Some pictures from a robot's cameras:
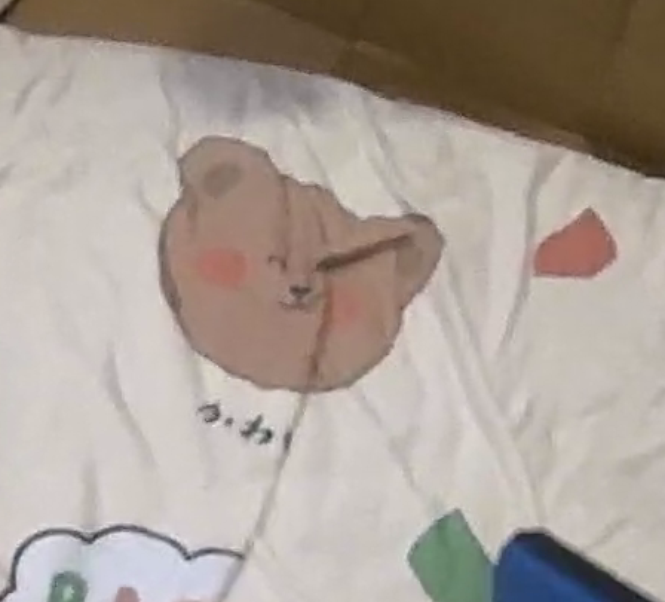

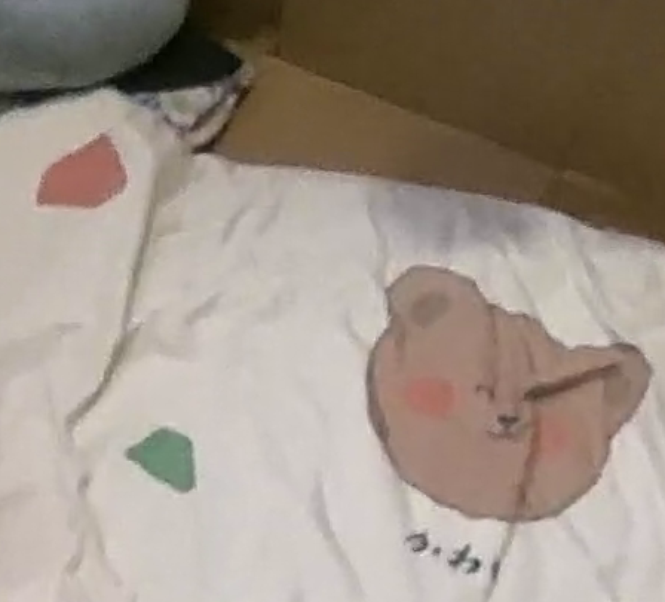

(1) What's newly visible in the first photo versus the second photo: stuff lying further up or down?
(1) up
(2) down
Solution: 2
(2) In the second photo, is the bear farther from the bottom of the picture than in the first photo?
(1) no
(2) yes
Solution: 1
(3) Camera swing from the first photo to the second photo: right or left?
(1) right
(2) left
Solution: 2
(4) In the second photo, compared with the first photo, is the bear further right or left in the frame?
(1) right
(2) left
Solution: 1
